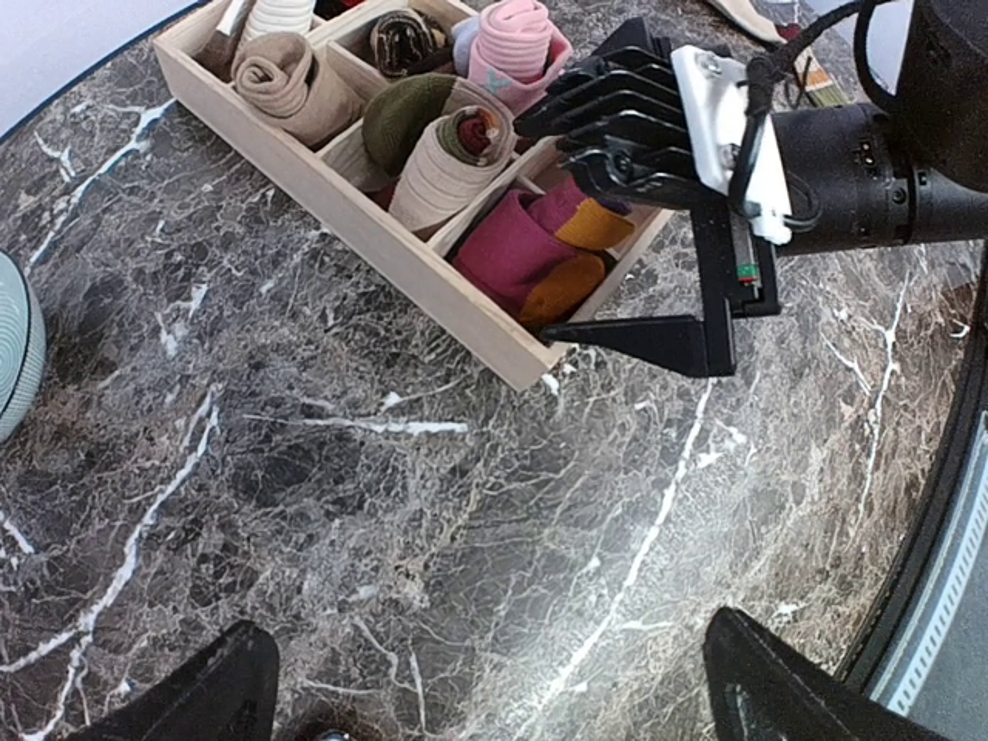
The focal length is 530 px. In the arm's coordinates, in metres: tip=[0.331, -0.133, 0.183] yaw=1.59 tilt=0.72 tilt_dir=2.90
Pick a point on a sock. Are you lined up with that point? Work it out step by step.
Sock: pixel (297, 93)
Where the gripper would land, going straight down: (417, 572)
Offset right in the picture ≈ -0.072 m
Offset up in the picture ≈ 0.216 m
Picture right, in the arm's axes = (cos(yaw), sin(yaw)) = (cos(1.59), sin(1.59)) = (-0.019, 1.000)
Picture up, in the arm's axes = (-sin(yaw), cos(yaw)) = (-1.000, -0.019)
Move = offset right · picture right + offset up · picture up = -0.072 · (-0.019, 1.000) + 0.216 · (-1.000, -0.019) = (-0.215, -0.076) m
New position = tip + move = (0.331, -0.133) + (-0.215, -0.076) = (0.116, -0.209) m
Distance to move = √((-0.215)² + (-0.076)²) = 0.228 m
Lined up (within 0.02 m)? 0.228 ≥ 0.02, so no
